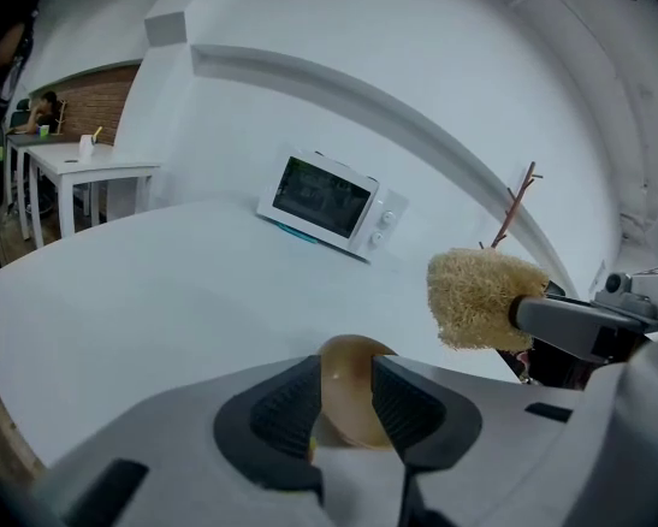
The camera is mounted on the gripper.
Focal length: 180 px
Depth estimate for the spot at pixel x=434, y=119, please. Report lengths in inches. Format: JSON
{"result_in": 26.8}
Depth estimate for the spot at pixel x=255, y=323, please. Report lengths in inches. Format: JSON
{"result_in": 8.4}
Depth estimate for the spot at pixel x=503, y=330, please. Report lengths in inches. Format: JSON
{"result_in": 3.4}
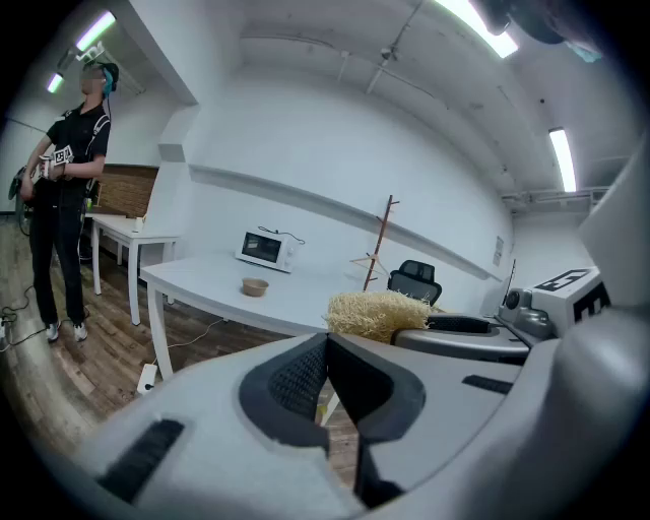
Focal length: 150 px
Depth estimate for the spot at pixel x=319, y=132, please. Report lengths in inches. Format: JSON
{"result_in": 51.5}
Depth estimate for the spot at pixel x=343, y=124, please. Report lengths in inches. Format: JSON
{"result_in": 52.2}
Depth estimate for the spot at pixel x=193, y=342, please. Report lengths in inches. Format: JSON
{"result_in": 36.2}
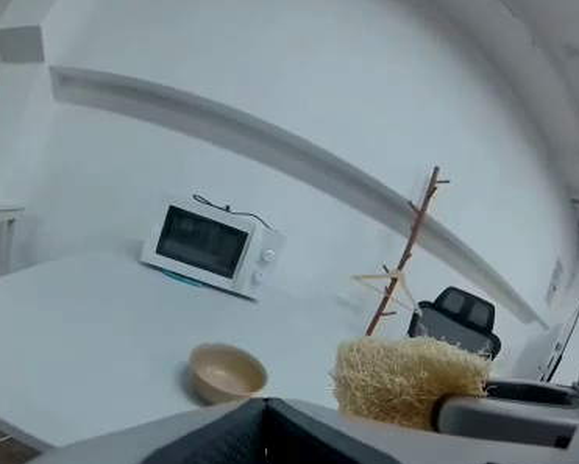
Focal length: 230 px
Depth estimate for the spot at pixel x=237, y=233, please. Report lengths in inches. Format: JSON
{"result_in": 29.2}
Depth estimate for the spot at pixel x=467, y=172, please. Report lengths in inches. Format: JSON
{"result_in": 56.8}
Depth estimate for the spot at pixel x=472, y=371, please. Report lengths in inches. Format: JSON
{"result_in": 3.7}
